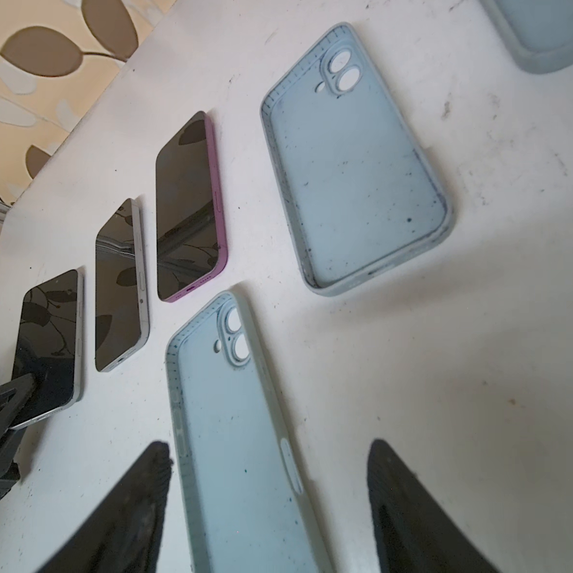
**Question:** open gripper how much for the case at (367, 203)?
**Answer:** About 7.6 cm

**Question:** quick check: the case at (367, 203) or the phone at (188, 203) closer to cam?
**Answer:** The case

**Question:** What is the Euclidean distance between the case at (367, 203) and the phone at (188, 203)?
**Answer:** About 14.6 cm

